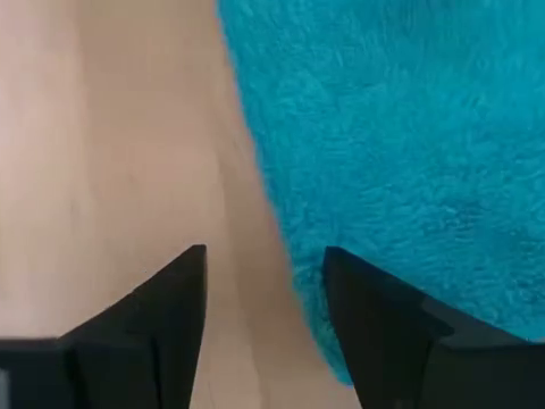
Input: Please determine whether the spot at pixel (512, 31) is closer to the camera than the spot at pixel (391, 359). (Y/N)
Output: N
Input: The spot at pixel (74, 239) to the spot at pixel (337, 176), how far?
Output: ~100 mm
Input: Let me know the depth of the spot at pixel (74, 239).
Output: ~134 mm
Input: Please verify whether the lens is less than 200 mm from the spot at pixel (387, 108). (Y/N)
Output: Y
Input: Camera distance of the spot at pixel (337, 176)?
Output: ~124 mm
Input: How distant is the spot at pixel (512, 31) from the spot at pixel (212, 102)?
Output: ~98 mm
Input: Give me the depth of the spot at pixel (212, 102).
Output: ~132 mm
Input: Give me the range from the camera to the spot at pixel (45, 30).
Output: ~139 mm
